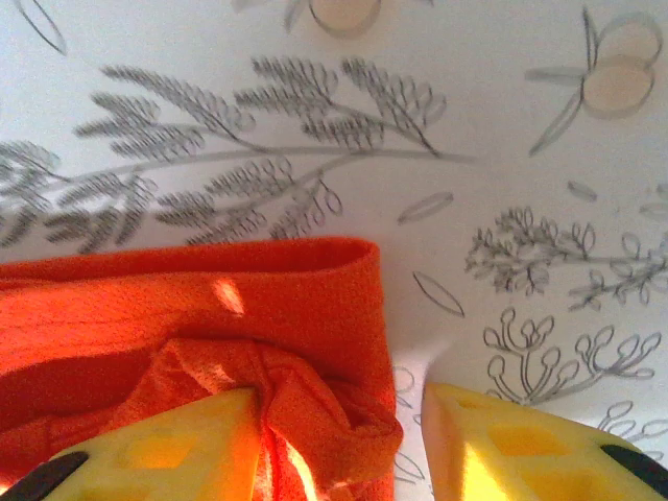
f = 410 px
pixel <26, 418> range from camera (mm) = 99
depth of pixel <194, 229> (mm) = 84
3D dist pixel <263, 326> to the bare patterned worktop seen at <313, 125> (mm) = 41
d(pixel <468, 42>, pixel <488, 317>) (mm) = 53
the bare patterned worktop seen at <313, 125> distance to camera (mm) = 75
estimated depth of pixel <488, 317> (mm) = 85
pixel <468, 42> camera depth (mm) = 68
